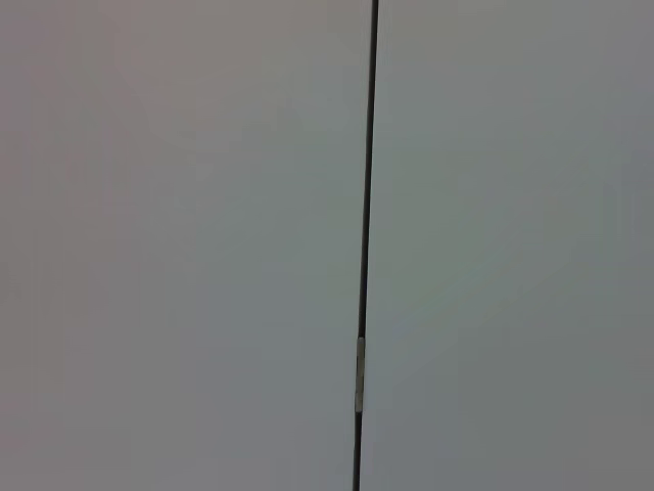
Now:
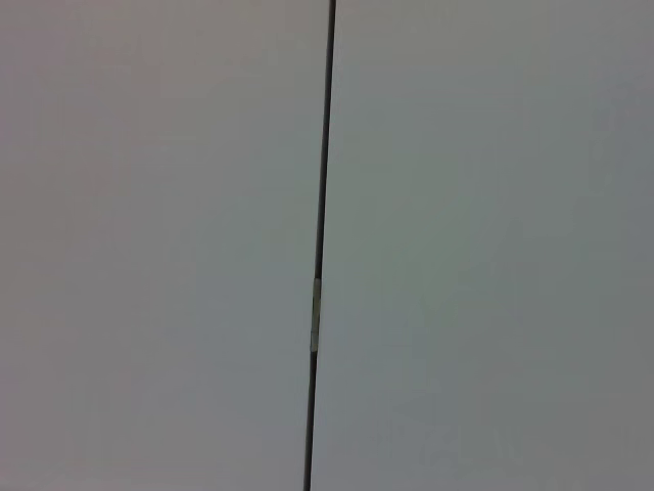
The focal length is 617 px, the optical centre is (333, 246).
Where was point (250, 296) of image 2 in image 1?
[294, 352]
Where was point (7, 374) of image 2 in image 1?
[53, 433]
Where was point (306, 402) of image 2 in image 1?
[351, 462]
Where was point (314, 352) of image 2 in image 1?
[359, 412]
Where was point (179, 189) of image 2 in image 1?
[223, 247]
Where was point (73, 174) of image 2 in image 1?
[119, 233]
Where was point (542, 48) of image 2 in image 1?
[585, 102]
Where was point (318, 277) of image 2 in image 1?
[361, 336]
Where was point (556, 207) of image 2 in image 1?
[605, 260]
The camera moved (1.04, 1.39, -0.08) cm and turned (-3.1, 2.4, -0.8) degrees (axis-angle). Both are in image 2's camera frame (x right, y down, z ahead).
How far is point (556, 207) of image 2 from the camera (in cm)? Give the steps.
In image 1: (605, 260)
Lens distortion: small
Corrected for the turn = (605, 260) rotated by (3.1, -2.4, 0.8) degrees = (575, 230)
Shift in y = 230 - 207 = 23 px
Pixels from centre = 230 - 246 = -16 px
Depth = (focal length · move down - pixels from centre · move ahead) / shift = (617 · 1.39 - (-16) · (-0.08)) / 23 = (857.63 - 1.28) / 23 = 856.35 / 23 = 37.2 cm
